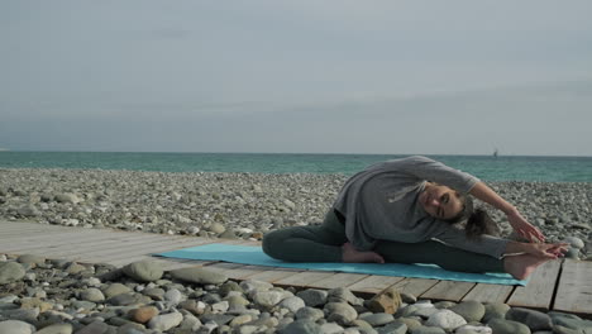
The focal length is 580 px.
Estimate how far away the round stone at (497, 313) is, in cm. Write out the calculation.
Edges: (485, 308), (510, 308)
Real span ~ 12.3 cm
Span in pixels = 510 - 485 = 25 px
Distance = focal length * real span / span in pixels = 580 * 12.3 / 25 = 285.4 cm
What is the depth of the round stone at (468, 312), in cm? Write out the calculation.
Edges: (451, 309), (485, 309)
Real span ~ 16.9 cm
Span in pixels = 485 - 451 = 34 px
Distance = focal length * real span / span in pixels = 580 * 16.9 / 34 = 288.3 cm
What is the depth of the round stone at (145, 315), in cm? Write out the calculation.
Edges: (129, 318), (158, 311)
Real span ~ 14.1 cm
Span in pixels = sqrt((158 - 129)**2 + (318 - 311)**2) = 30 px
Distance = focal length * real span / span in pixels = 580 * 14.1 / 30 = 272.6 cm
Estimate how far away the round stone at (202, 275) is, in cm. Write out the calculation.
Edges: (169, 271), (228, 279)
Real span ~ 35.6 cm
Span in pixels = sqrt((228 - 169)**2 + (279 - 271)**2) = 60 px
Distance = focal length * real span / span in pixels = 580 * 35.6 / 60 = 344.1 cm
